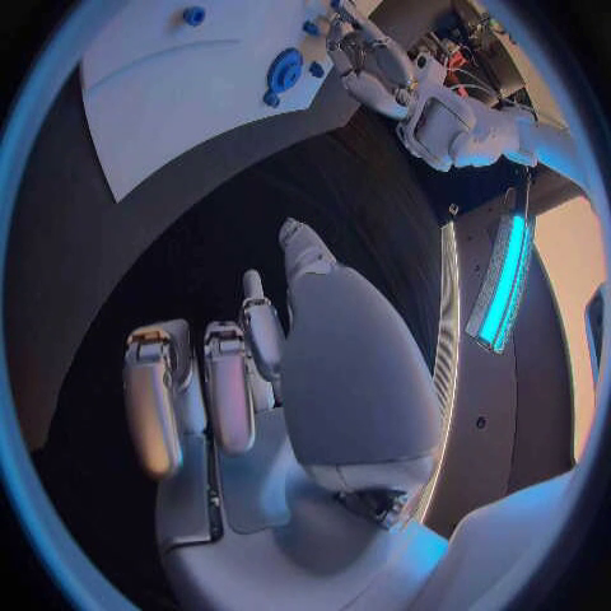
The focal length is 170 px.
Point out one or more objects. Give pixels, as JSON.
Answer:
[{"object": "gear", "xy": [284, 66]}]

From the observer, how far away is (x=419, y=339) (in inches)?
46.36
